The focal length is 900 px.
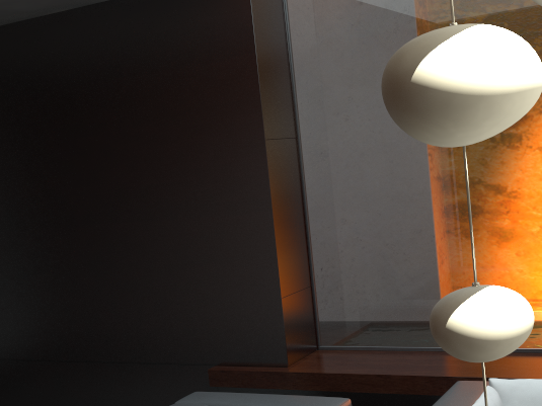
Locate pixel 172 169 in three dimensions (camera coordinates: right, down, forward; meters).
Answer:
(-0.63, -0.21, 5.69)

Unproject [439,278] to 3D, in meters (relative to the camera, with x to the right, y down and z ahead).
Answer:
(1.01, 0.46, 5.49)

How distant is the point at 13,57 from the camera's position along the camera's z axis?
618cm

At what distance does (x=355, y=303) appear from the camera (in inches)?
226

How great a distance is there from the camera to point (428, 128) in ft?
2.24

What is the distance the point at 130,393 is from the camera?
6012 mm

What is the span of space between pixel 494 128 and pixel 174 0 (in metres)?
5.09

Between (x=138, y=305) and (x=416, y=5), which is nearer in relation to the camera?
(x=416, y=5)

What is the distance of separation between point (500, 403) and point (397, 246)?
1699 mm

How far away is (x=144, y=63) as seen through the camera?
5.71 meters

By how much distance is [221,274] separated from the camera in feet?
18.4

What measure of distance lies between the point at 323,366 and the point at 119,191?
176cm

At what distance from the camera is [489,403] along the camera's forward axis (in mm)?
3942

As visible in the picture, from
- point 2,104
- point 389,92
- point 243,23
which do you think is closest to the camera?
point 389,92

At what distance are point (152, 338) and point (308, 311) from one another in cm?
105

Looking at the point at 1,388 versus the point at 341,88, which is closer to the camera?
the point at 341,88

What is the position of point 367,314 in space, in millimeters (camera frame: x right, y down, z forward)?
(604, 704, 5710)

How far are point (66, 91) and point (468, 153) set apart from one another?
2653mm

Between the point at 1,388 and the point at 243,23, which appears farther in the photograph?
the point at 1,388

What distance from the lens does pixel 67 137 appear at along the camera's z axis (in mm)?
6038

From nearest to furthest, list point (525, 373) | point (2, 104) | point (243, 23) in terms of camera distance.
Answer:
1. point (525, 373)
2. point (243, 23)
3. point (2, 104)

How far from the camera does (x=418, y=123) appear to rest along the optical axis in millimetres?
685

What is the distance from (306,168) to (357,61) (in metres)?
0.74
